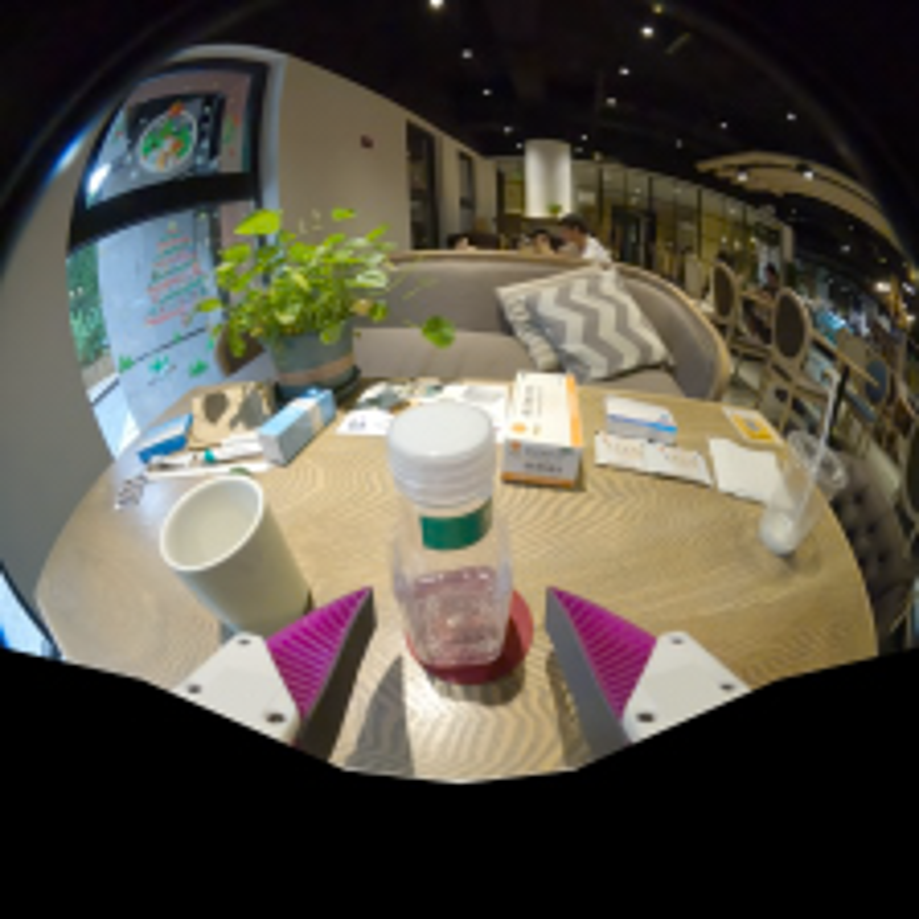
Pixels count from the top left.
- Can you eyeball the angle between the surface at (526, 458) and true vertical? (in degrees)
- approximately 2 deg
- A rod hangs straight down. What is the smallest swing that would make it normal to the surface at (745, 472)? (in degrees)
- approximately 0 deg
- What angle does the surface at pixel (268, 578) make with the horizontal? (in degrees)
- approximately 89 deg
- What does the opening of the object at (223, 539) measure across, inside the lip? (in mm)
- approximately 79 mm
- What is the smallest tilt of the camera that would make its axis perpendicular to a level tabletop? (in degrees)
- approximately 52 deg
